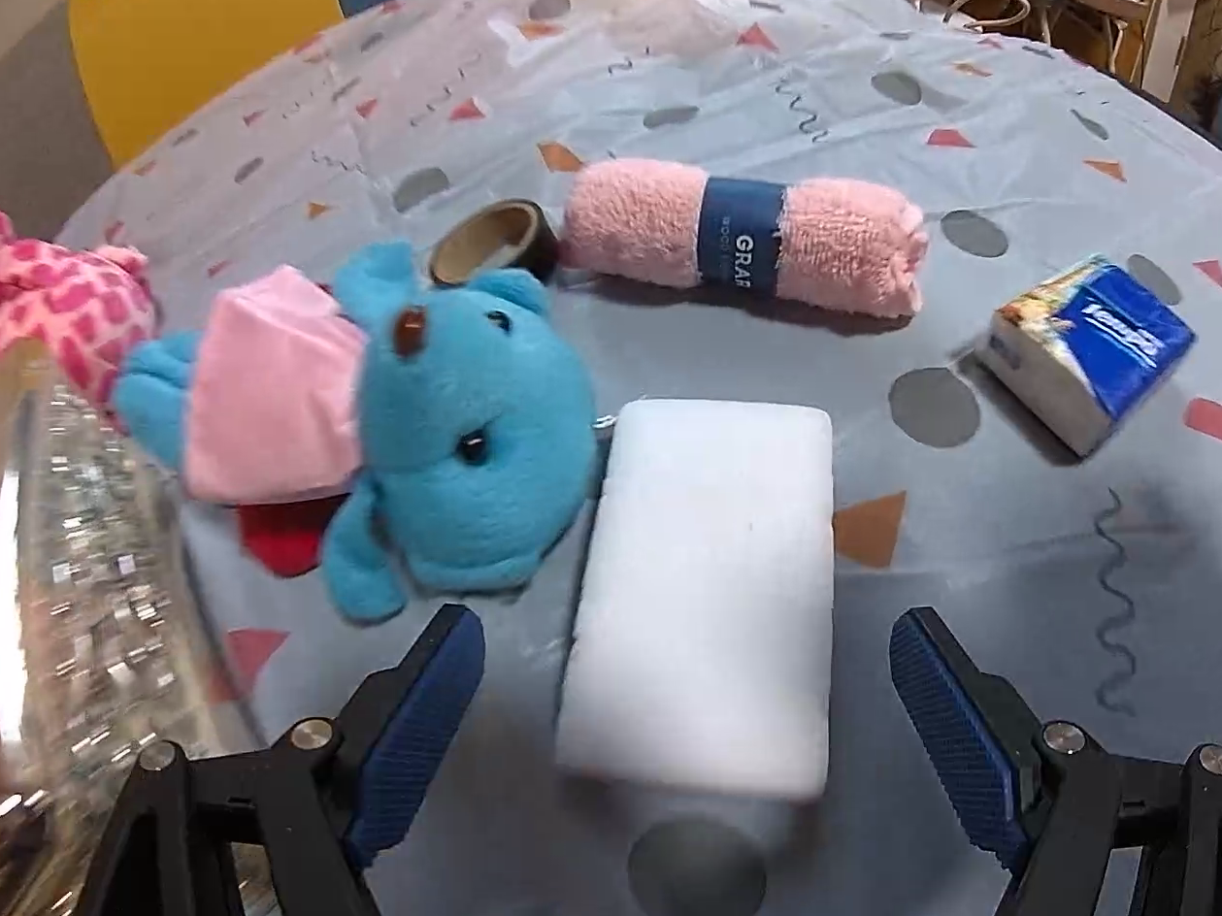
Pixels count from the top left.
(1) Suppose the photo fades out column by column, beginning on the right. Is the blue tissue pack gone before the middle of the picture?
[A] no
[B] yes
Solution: B
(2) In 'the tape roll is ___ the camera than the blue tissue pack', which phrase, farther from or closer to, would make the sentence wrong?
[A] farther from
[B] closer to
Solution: B
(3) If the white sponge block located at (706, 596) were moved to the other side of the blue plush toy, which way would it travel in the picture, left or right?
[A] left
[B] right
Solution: A
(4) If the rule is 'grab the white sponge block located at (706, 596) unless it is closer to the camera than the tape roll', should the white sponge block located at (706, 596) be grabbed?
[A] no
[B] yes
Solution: A
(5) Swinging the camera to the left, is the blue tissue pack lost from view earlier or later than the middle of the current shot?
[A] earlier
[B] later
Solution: A
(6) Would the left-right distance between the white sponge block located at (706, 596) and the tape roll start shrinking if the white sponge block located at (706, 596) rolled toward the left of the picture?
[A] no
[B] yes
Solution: B
